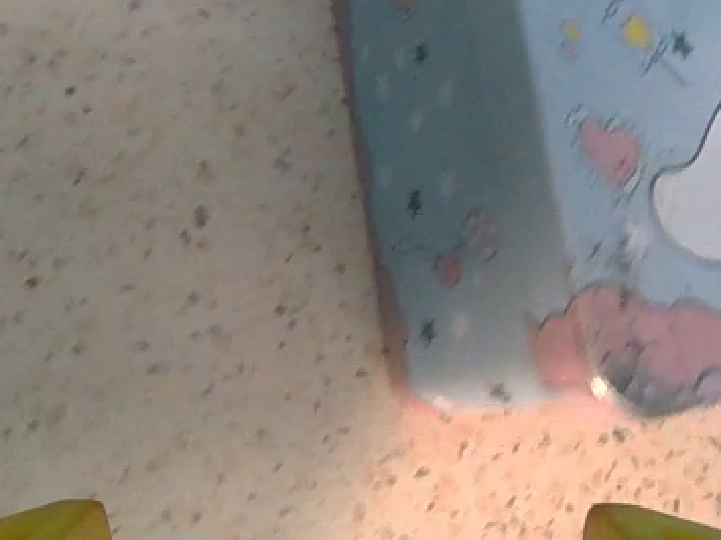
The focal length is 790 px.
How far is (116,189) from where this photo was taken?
0.18 m

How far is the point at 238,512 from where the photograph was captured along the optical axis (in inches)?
7.07

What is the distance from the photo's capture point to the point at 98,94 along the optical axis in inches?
7.19

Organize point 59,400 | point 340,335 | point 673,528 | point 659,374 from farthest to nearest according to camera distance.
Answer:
point 340,335 → point 59,400 → point 659,374 → point 673,528

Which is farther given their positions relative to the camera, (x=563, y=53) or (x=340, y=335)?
(x=340, y=335)

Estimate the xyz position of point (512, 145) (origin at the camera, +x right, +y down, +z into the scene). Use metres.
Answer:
(0.029, -0.024, 0.151)

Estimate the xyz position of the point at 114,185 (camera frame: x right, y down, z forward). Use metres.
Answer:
(-0.057, -0.019, 0.180)

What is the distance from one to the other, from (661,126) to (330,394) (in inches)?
3.81

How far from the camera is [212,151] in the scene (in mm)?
193

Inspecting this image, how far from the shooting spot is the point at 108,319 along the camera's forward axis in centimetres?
17.5

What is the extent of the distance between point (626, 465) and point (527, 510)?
38 mm

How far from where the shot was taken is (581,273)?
0.14m

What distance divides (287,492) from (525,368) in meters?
0.07

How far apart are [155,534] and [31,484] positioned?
0.094 ft

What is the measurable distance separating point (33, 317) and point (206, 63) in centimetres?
7.5

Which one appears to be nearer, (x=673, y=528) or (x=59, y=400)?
(x=673, y=528)

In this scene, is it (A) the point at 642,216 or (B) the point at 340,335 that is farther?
(B) the point at 340,335

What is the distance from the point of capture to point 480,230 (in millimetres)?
163

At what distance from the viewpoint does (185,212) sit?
7.36 inches

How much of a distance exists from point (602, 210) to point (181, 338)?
0.10 m

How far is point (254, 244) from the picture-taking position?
0.635ft

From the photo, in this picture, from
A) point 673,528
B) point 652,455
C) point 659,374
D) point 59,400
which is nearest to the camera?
point 673,528

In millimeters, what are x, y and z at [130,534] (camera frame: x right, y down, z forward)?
(-49, 57, 168)
